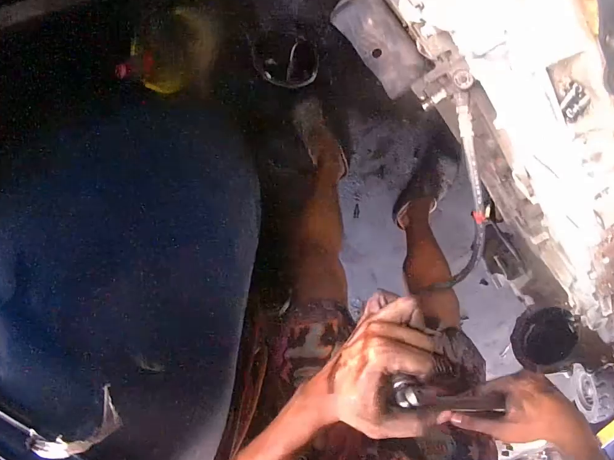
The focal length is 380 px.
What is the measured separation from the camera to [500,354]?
162.7 centimetres

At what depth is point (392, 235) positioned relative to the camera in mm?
1264

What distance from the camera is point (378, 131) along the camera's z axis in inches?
42.73

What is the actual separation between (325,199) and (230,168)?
228 mm

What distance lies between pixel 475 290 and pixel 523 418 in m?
1.179

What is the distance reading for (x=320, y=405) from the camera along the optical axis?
31.3 cm

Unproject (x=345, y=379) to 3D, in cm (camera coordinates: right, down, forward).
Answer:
(3.0, 12.7, 30.3)

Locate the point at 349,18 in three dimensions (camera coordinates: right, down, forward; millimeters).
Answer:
(52, -308, 488)

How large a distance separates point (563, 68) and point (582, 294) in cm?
43.4

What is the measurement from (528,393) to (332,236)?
0.527m

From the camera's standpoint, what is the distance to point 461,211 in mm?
1075

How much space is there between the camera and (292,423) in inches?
12.56

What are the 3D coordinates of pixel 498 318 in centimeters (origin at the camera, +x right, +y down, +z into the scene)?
(86.5, 40.7, 154.1)

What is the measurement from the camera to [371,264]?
1.402 metres

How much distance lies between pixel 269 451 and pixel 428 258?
27.88 inches

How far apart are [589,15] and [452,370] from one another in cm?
53.1

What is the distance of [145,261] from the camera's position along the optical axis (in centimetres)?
56.7

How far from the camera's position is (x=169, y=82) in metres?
0.788
